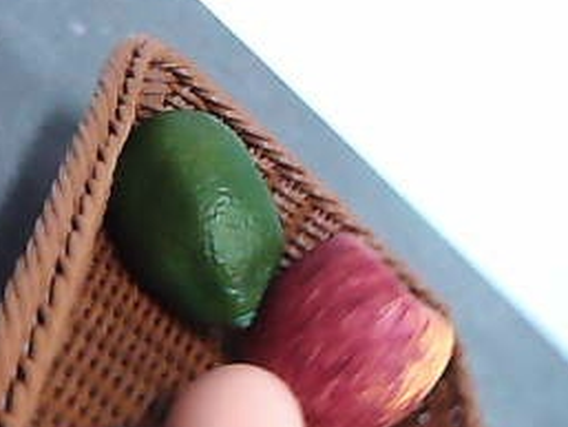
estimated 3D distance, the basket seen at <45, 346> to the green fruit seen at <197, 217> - 5.6 in
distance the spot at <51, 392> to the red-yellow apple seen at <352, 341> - 4.4 in
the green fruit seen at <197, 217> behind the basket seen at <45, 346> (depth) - 5.5 in
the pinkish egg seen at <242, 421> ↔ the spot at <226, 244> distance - 3.1 in
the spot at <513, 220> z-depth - 31.5 in
